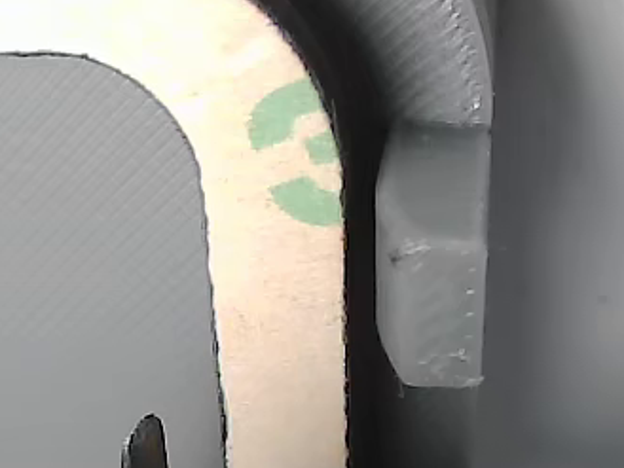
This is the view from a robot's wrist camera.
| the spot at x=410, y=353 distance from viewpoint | 9.8 centimetres |
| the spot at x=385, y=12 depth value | 10.7 centimetres |
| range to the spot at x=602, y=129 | 16.3 centimetres |
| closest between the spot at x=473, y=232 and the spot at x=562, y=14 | The spot at x=473, y=232 |
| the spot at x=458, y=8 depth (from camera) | 10.6 centimetres |
